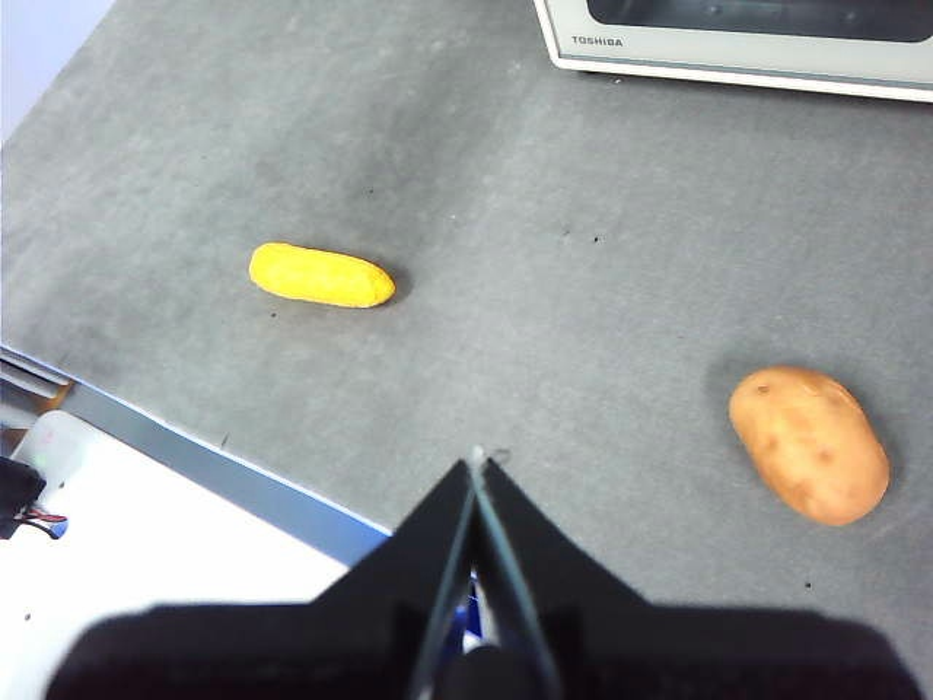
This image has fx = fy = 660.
The potato at pixel <805, 430> is roughly 60 millimeters across.
In real life, the potato at pixel <805, 430> is about 88 millimeters long.
The camera sees the potato at pixel <805, 430> at a depth of 340 millimeters.
